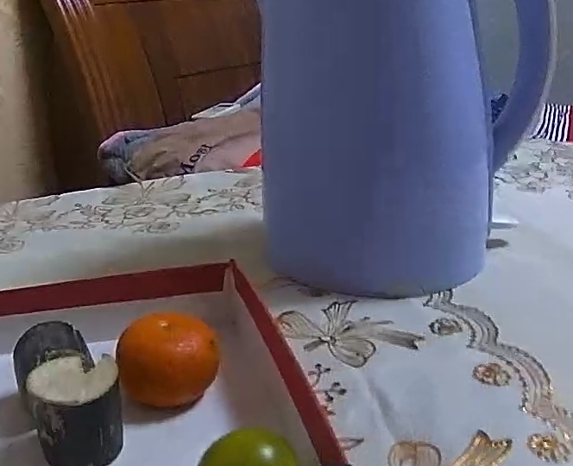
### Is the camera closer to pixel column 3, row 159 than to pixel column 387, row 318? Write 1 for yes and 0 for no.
0

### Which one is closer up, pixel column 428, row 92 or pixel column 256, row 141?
pixel column 428, row 92

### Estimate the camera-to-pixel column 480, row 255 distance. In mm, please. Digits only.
399

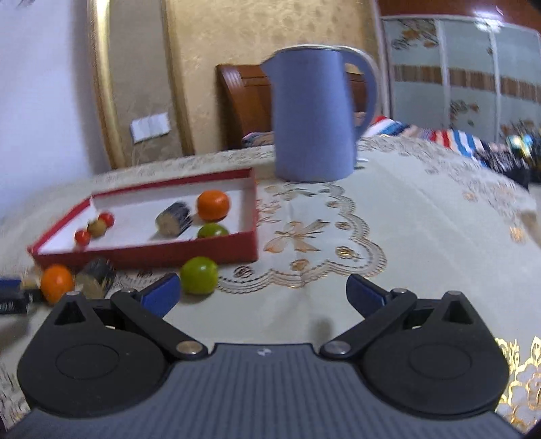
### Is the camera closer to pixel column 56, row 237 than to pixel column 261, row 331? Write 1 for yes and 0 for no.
0

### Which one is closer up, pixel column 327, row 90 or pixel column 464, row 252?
pixel column 464, row 252

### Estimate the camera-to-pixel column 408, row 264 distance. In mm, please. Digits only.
205

